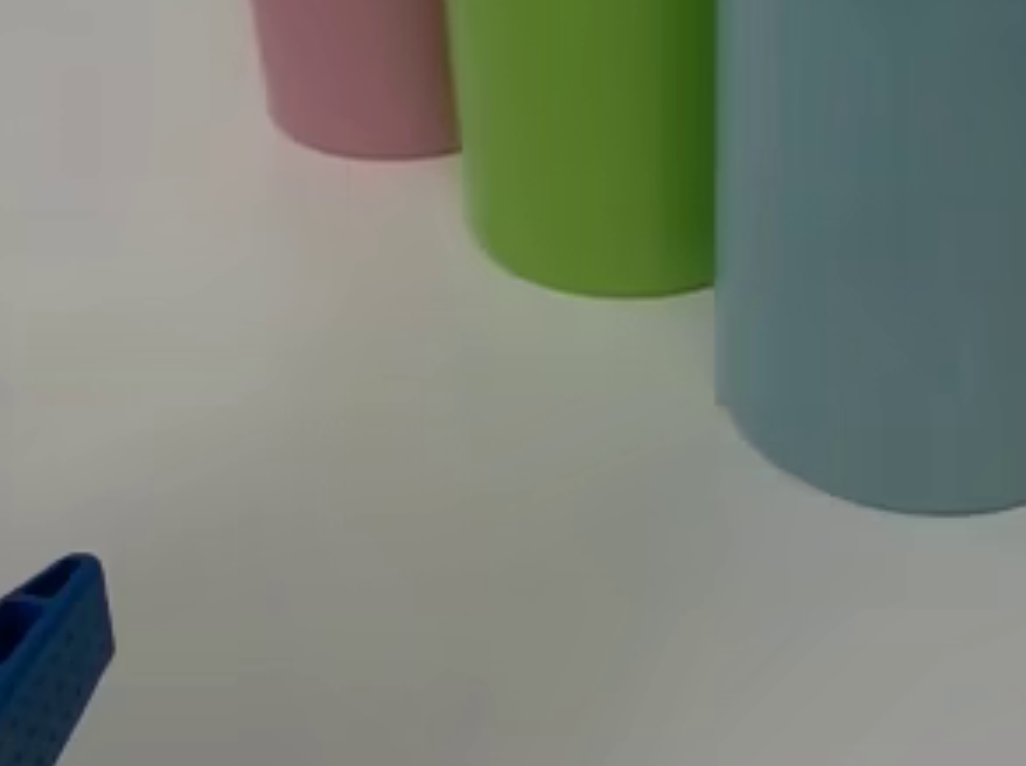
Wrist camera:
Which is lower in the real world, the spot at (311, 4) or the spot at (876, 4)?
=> the spot at (311, 4)
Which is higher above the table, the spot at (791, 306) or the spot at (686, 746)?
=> the spot at (791, 306)
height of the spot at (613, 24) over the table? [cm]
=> 13 cm
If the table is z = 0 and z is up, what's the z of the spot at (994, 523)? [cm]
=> 0 cm
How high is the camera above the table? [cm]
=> 33 cm
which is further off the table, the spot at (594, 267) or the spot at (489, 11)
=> the spot at (489, 11)
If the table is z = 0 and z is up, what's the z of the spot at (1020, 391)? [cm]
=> 5 cm
